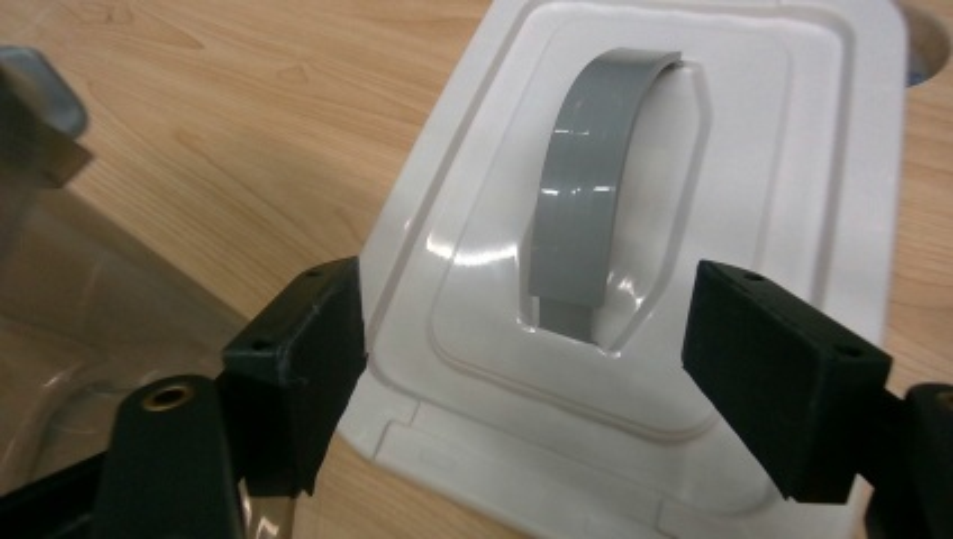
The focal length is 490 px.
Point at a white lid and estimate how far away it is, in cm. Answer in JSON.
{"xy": [565, 432], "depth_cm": 15.8}
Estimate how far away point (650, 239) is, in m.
0.18
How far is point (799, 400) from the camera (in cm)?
7.2
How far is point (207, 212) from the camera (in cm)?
22.9
